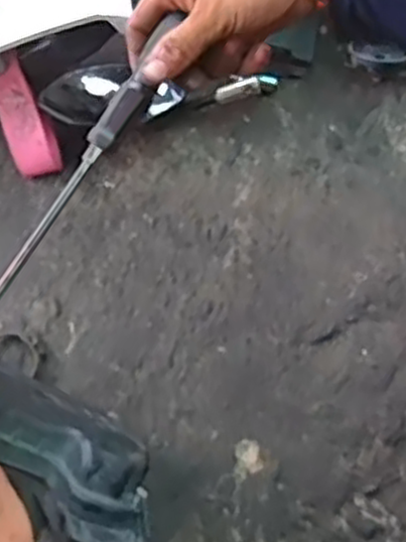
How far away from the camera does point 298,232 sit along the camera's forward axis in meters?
0.726

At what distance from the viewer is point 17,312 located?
71.2cm

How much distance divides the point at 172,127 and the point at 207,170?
5.8cm

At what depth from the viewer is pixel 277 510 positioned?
667 millimetres

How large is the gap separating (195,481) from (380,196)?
30.6 centimetres

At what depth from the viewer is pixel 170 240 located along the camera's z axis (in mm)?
727

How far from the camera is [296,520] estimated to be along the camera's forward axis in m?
0.665

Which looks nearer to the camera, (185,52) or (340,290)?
(185,52)

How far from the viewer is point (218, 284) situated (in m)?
0.717

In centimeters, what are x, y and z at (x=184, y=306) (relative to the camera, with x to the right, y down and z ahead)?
(-1.6, 3.2, 71.3)

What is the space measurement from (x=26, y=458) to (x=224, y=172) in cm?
32.9

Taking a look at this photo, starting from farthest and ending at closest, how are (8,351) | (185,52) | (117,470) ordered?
(8,351) → (117,470) → (185,52)

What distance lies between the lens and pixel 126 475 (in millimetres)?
552

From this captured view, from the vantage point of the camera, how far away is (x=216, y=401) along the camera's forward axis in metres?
0.692

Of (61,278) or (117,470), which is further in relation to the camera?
(61,278)

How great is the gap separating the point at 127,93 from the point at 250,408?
12.68 inches

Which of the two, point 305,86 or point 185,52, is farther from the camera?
point 305,86

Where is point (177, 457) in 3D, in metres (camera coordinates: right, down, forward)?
(-0.021, 0.156, 0.678)

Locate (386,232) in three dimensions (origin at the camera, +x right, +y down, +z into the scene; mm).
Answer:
(171, -37, 728)

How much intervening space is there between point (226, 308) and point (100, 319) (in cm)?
11.4

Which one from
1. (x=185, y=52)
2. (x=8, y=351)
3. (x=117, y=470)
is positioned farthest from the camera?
(x=8, y=351)

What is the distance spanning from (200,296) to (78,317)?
0.370 ft

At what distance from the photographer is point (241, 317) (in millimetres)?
710
